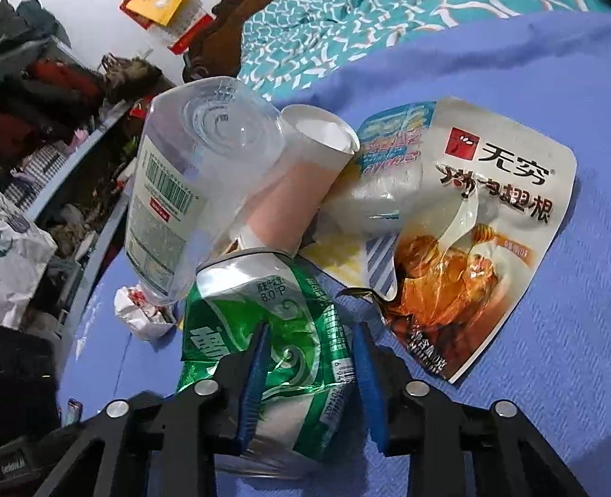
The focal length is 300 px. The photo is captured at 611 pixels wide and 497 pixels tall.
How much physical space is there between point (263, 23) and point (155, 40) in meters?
0.803

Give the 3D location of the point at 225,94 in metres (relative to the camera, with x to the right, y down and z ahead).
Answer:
(-0.032, -0.062, 0.106)

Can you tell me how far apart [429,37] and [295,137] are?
25.6cm

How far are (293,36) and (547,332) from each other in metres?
1.162

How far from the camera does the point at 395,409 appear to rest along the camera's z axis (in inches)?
2.64

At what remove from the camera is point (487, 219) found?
0.106 metres

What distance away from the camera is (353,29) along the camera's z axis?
572 millimetres

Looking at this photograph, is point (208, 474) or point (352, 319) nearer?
point (208, 474)

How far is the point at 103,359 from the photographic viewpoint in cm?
32.5

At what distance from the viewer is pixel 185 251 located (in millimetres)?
124

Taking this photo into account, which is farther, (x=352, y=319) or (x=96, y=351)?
(x=96, y=351)

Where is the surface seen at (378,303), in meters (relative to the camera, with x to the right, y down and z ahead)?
(0.031, 0.023, 0.125)

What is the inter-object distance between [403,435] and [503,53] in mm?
294

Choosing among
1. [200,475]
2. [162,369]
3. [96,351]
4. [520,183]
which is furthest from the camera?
[96,351]

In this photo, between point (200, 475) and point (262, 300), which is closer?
point (200, 475)

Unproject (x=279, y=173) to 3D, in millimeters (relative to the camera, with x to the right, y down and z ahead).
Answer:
(-12, -33, 130)

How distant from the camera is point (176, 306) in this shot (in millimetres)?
265

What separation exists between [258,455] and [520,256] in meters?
0.127

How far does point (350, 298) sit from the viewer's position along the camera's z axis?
150 mm

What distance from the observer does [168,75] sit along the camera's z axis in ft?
5.580

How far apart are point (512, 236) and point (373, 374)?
3.13 inches

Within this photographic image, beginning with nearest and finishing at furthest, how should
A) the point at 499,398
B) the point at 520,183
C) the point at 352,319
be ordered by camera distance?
the point at 499,398 < the point at 520,183 < the point at 352,319

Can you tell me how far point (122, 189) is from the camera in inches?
52.48
